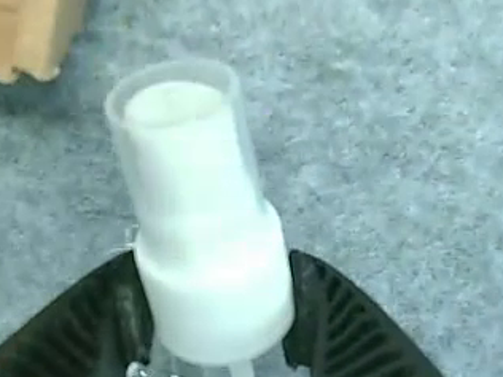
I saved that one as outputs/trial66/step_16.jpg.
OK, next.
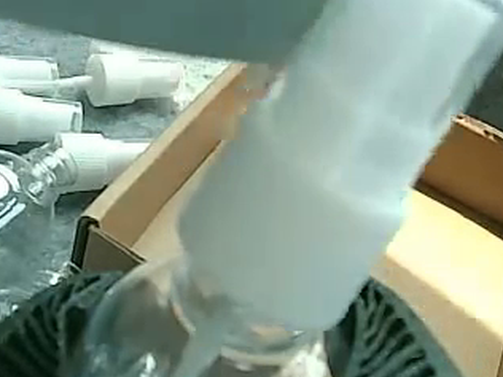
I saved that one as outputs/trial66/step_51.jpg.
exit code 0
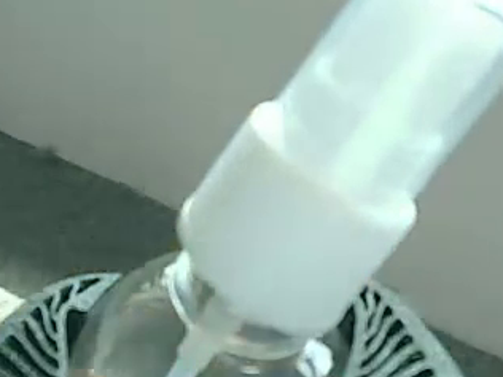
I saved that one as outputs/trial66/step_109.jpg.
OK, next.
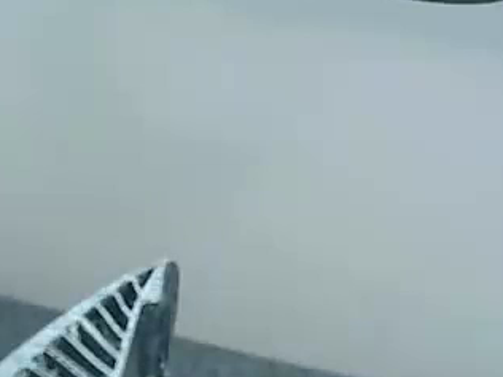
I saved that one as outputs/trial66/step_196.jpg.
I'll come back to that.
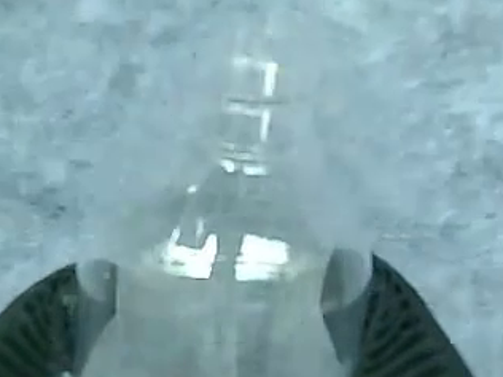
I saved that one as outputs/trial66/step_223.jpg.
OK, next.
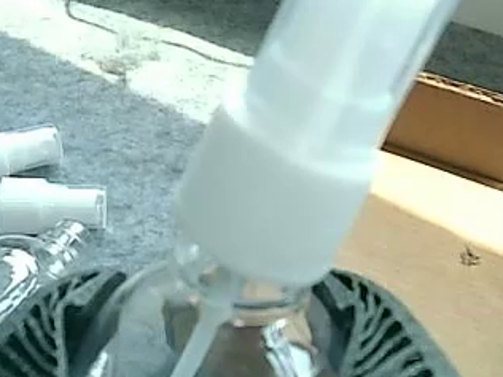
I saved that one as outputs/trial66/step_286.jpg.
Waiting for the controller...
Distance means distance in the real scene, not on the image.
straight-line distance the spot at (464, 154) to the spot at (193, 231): 262 millimeters
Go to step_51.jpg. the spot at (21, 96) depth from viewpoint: 278 millimeters
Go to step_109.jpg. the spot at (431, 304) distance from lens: 445 millimeters
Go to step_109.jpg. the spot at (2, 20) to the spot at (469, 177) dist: 302 millimeters
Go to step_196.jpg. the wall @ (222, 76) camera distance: 284 millimeters
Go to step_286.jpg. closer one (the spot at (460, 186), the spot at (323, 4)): the spot at (323, 4)
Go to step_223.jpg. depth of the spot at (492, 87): 121 millimeters
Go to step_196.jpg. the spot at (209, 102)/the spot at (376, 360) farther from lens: the spot at (376, 360)
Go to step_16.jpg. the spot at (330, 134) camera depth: 161 millimeters
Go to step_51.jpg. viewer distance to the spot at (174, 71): 321 millimeters
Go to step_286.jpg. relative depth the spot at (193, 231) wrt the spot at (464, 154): -240 millimeters
